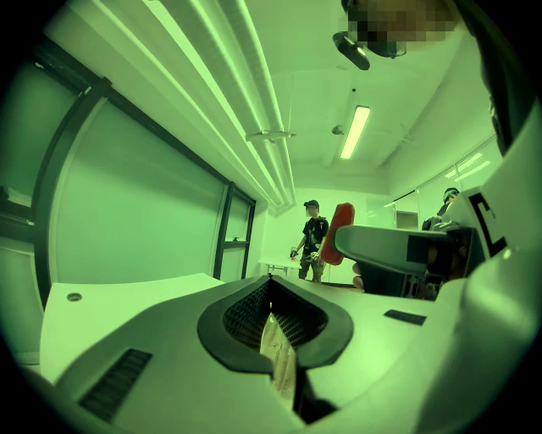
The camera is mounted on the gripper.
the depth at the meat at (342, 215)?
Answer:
Looks like 0.11 metres.
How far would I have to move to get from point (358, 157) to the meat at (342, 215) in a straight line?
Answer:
It comes to 3.87 metres.
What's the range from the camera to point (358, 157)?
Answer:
2.83 metres or so.
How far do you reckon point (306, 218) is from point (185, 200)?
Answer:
Roughly 2.75 metres.
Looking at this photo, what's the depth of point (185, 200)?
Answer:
Estimated at 1.10 metres.
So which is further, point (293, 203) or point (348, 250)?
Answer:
It would be point (293, 203).
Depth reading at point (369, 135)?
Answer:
Close to 2.03 metres.
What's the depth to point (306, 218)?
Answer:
Somewhere near 3.20 metres.
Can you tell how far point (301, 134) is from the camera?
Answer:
Close to 2.35 metres.
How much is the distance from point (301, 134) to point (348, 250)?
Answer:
About 2.90 metres apart.
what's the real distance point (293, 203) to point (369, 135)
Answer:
Around 2.36 metres, point to point.
